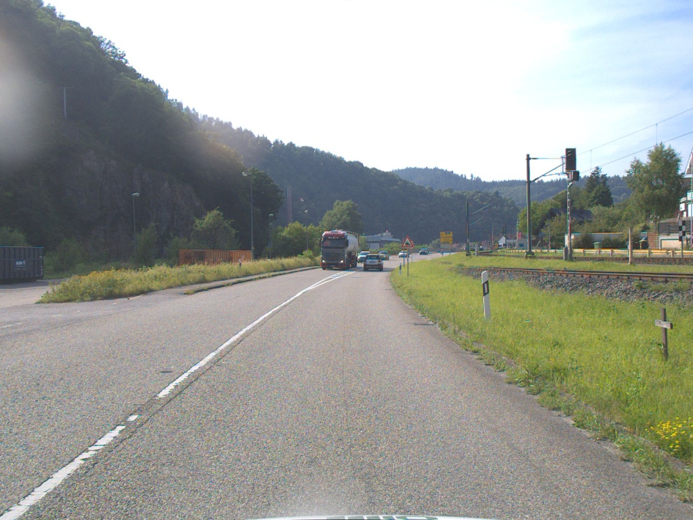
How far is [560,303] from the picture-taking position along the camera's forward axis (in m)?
17.8

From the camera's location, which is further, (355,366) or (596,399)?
(355,366)

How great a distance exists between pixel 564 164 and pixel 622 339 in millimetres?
34581

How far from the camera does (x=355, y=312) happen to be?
1930 cm

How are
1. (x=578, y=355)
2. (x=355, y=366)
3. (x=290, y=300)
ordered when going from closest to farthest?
(x=578, y=355) → (x=355, y=366) → (x=290, y=300)

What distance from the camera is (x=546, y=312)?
617 inches

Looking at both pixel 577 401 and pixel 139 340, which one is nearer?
pixel 577 401

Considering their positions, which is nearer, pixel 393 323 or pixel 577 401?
pixel 577 401

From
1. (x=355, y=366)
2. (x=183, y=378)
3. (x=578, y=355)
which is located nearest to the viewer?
(x=183, y=378)

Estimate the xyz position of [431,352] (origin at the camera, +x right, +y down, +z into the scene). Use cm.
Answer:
(138, 144, 1146)

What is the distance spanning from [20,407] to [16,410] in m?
0.23

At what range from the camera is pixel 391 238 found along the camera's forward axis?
1800 inches

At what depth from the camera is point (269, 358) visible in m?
10.7

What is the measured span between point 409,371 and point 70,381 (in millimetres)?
4372

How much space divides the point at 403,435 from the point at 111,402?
127 inches

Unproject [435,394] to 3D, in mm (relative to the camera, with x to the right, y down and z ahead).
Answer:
(1020, 1466, 8001)

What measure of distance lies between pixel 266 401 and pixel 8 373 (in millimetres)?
3817

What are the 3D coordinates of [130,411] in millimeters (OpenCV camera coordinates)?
(-2147, 1433, 6959)

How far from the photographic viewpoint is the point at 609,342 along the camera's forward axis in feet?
33.8

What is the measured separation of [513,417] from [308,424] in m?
2.00

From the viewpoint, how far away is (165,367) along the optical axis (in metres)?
9.71

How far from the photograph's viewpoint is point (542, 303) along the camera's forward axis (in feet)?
62.7

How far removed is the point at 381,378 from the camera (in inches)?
354
